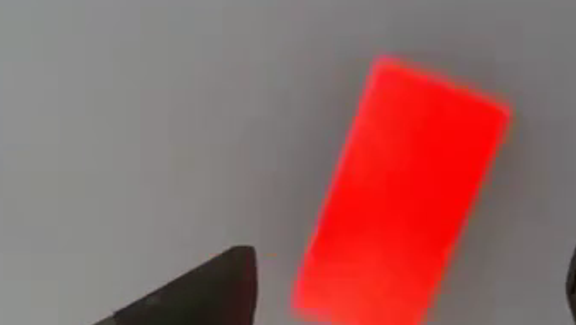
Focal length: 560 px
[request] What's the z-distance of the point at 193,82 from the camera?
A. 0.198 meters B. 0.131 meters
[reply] B
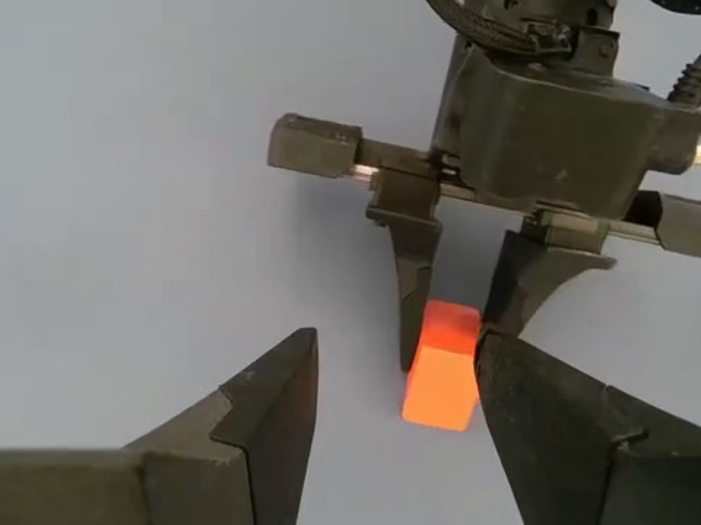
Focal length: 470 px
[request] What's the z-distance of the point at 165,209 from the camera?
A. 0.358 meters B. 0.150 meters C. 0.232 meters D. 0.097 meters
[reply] C
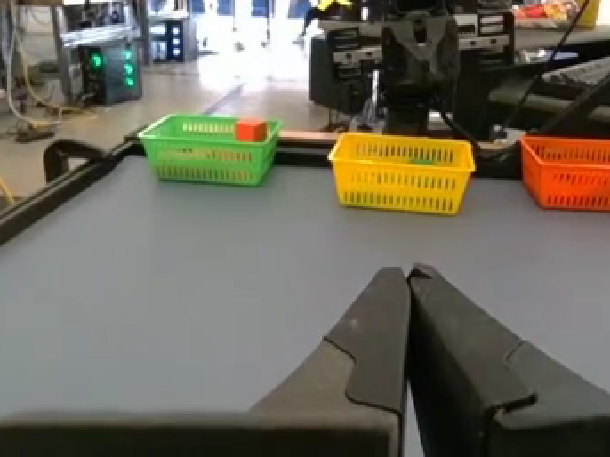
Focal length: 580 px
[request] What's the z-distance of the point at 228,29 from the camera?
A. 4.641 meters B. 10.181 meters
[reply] A
